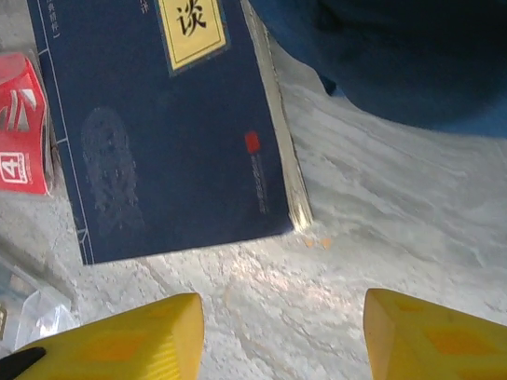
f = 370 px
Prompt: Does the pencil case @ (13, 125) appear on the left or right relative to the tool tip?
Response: Confirmed: left.

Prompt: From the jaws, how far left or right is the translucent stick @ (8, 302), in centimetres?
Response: Estimate: 15.8 cm left.

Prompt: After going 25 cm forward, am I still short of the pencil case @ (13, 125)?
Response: no

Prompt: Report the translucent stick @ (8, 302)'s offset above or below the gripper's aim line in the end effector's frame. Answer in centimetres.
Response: Shift 8.6 cm down.

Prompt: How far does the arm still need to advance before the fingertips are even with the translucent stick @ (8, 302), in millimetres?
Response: Estimated 84 mm.

